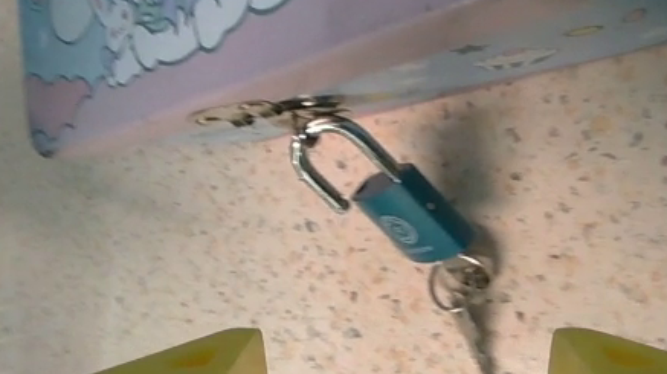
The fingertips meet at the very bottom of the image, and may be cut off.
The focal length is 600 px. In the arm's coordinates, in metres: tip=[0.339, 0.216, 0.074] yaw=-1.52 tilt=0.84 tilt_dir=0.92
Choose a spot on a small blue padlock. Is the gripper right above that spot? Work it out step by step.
Small blue padlock: at (403, 205)
Where the gripper would land: (581, 287)
Offset right in the picture ≈ -0.033 m
Offset up in the picture ≈ 0.020 m
Picture right, in the arm's axes = (cos(yaw), sin(yaw)) = (cos(-1.52), sin(-1.52)) = (0.051, -0.999)
Picture up, in the arm's axes = (-sin(yaw), cos(yaw)) = (0.999, 0.051)
Move = offset right * picture right + offset up * picture up = -0.033 * (0.051, -0.999) + 0.020 * (0.999, 0.051) = (0.018, 0.034) m
Target = tip + move = (0.339, 0.216) + (0.018, 0.034) = (0.357, 0.250) m
Distance to move = sqrt(0.018^2 + 0.034^2) = 0.038 m
Lined up (within 0.02 m)? 0.038 >= 0.02, so no
